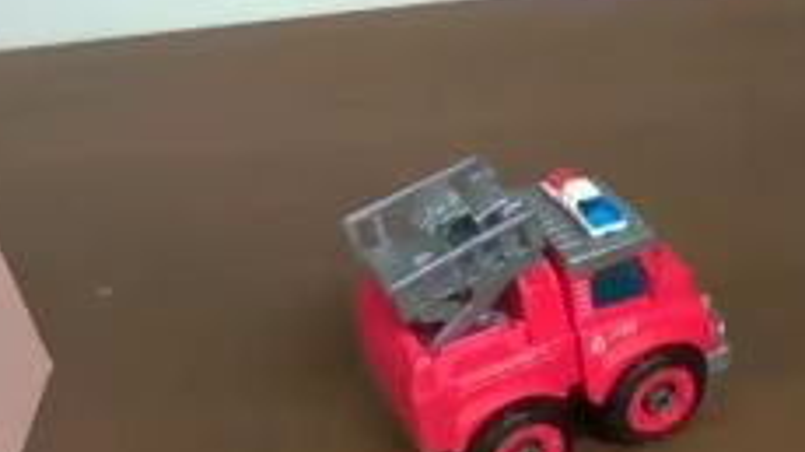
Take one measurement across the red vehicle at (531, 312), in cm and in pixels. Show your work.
Physical size ~ 7.8 cm
Endpoints: (460, 162), (579, 412)
Size in pixels = sqrt((579 - 460)**2 + (412 - 162)**2) = 277 px
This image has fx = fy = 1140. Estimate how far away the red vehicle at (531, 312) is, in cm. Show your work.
Distance = focal length * physical size / size in pixels = 1140 * 7.8 / 277 = 32.1 cm
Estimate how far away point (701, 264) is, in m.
0.397
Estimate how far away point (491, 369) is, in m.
0.298
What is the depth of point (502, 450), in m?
0.305
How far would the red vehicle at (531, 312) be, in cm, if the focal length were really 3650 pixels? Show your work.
Distance = focal length * physical size / size in pixels = 3650 * 7.8 / 277 = 102.8 cm
